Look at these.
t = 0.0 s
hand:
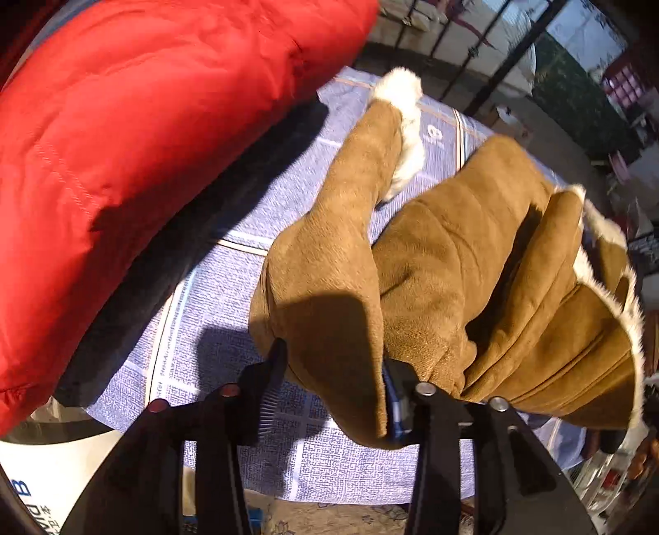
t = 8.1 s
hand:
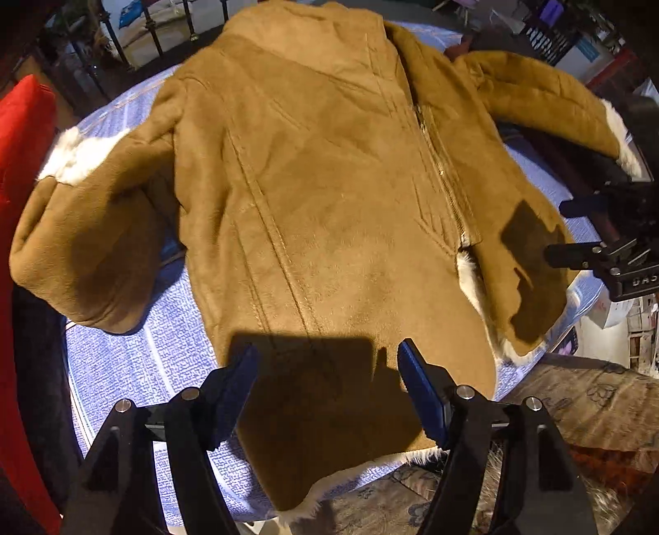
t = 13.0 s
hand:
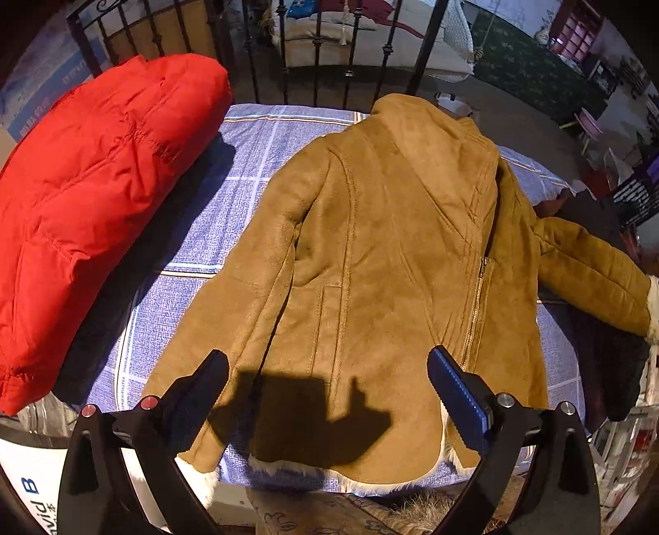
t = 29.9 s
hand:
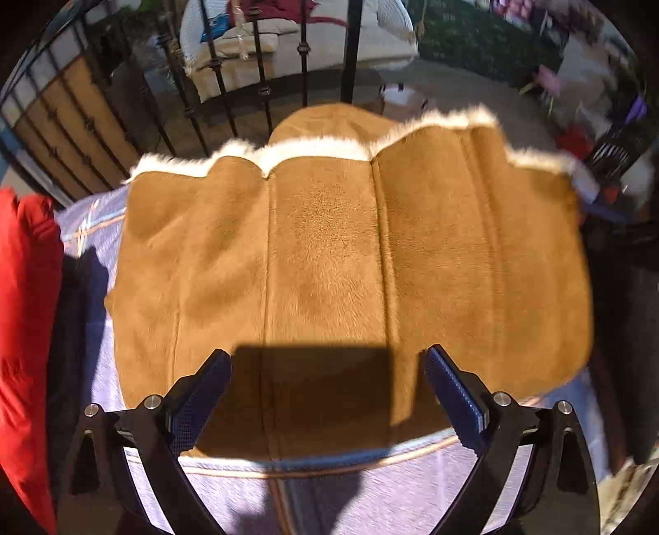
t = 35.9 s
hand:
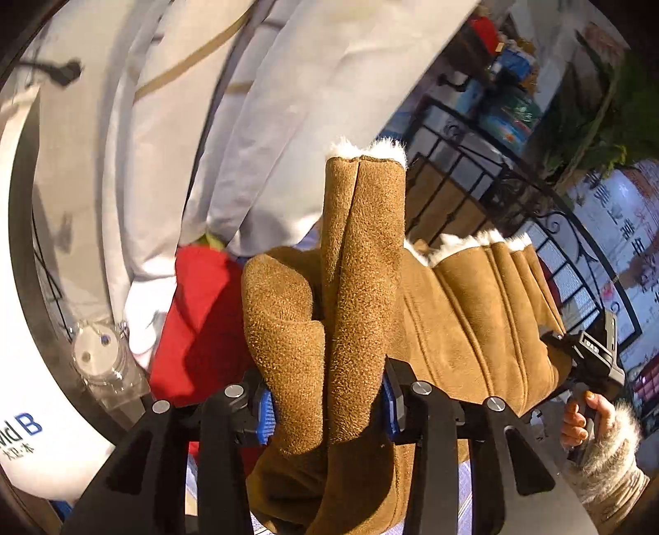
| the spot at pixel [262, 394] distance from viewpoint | 3.0 in |
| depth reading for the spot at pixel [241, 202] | 13.6 in |
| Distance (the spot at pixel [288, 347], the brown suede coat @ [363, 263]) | 1.6 in |
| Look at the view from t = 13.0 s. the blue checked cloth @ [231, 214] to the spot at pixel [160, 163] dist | 5.4 in |
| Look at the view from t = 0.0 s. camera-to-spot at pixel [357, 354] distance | 4.0 in |
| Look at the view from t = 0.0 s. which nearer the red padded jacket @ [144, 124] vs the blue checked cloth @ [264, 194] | The red padded jacket |
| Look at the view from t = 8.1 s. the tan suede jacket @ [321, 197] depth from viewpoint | 7.4 in |
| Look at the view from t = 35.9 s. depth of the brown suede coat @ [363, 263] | 3.5 in |
